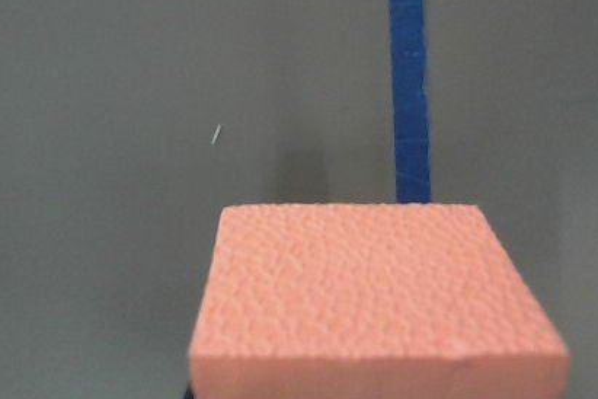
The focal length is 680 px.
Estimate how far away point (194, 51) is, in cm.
18.8
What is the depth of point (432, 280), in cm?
13.1
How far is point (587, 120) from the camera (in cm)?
19.0
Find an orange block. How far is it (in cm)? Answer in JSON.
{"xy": [376, 313], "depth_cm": 12.1}
